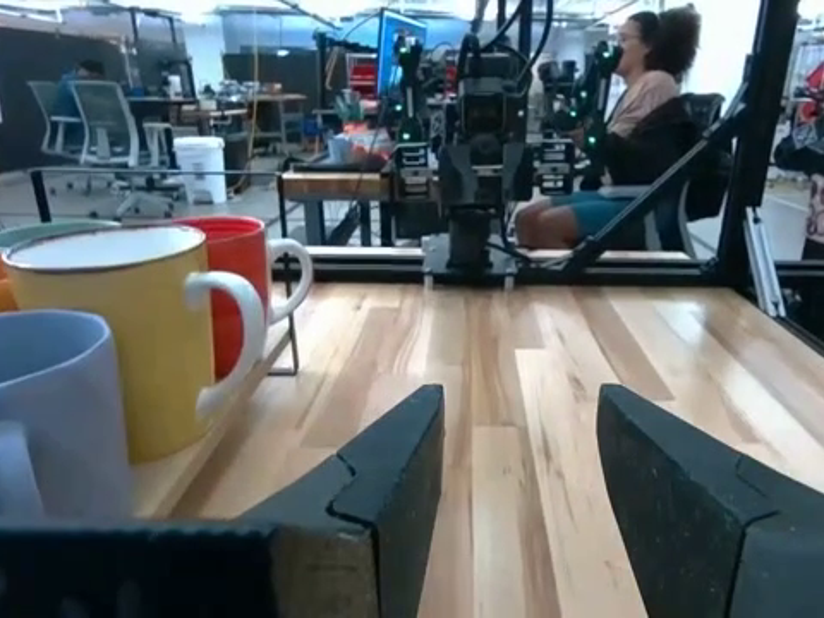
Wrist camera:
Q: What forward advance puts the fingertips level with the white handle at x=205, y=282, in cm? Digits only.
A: 18.8
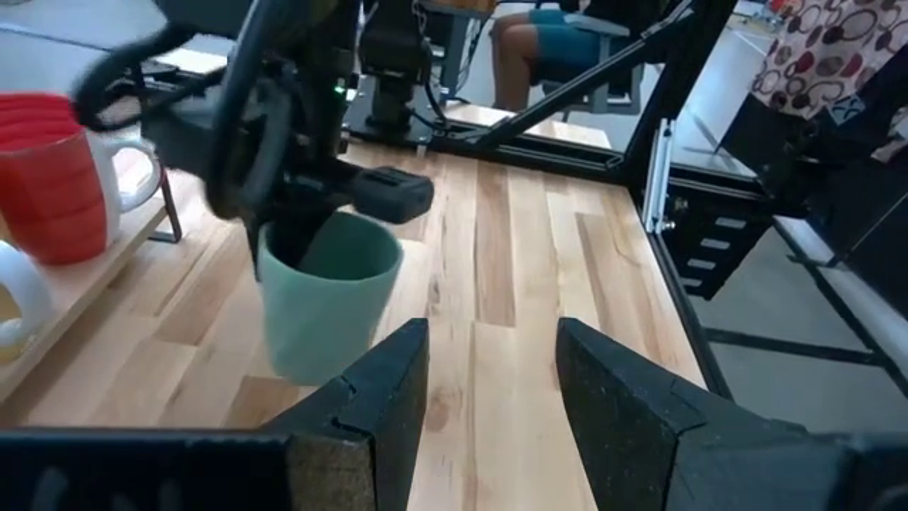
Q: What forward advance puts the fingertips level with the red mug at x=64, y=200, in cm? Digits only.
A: 20.6
